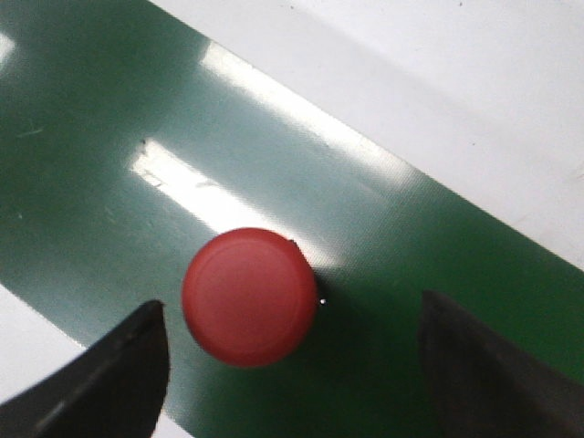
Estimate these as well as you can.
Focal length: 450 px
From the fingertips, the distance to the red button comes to 17mm.
